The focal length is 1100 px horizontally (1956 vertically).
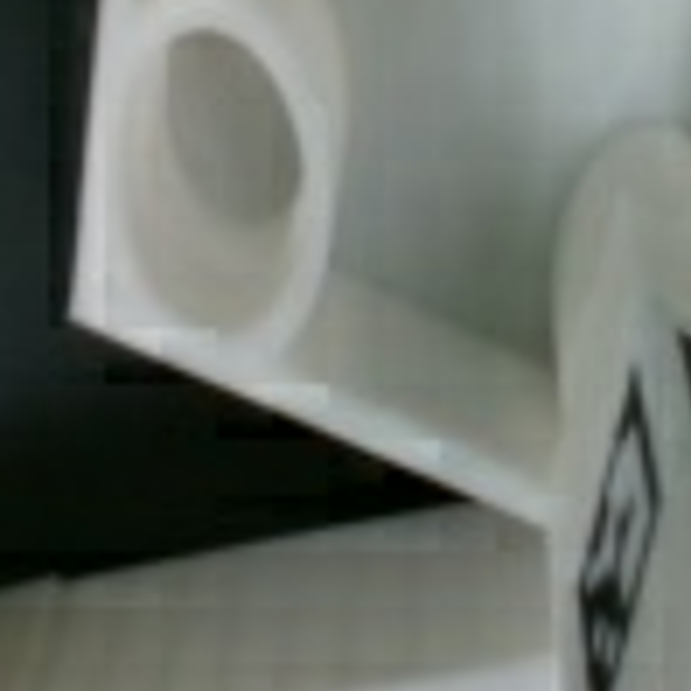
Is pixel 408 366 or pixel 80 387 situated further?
pixel 80 387

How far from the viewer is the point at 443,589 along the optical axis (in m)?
0.182

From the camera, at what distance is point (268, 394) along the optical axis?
16.1 centimetres

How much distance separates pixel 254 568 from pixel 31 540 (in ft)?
0.127

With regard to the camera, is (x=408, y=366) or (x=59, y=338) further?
(x=59, y=338)

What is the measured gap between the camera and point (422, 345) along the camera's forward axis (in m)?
0.176

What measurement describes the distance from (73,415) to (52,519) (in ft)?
0.040

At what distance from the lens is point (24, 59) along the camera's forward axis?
0.599 ft

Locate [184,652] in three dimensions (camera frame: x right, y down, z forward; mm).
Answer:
(-26, 28, 187)

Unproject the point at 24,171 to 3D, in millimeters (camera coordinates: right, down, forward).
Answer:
(-51, -16, 187)

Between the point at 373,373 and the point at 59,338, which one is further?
the point at 59,338

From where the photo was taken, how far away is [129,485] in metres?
0.198

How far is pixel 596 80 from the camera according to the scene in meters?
0.173

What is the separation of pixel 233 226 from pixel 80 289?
26mm

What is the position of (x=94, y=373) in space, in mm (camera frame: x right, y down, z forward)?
(-42, 2, 194)

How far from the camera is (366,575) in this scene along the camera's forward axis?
188 millimetres

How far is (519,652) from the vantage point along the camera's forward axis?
0.170 meters

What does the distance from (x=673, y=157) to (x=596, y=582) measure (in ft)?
0.172

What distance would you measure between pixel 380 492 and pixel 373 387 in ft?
0.108

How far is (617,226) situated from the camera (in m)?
0.151

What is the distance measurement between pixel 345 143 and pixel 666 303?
2.42 inches
